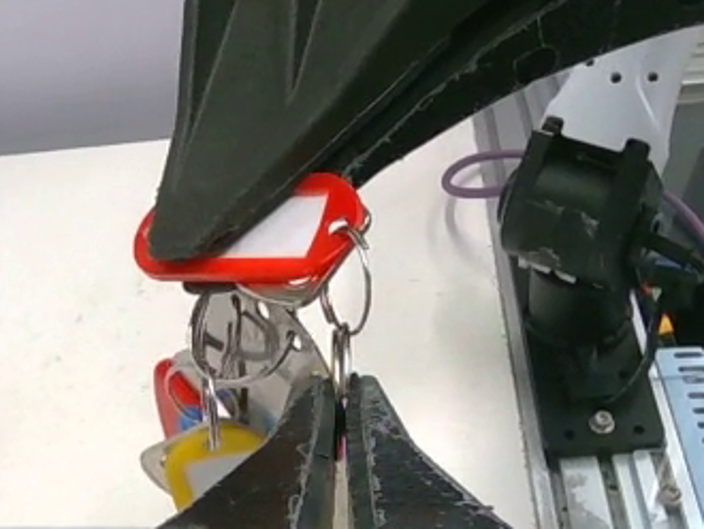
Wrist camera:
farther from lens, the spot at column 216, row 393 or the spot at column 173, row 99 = spot at column 173, row 99
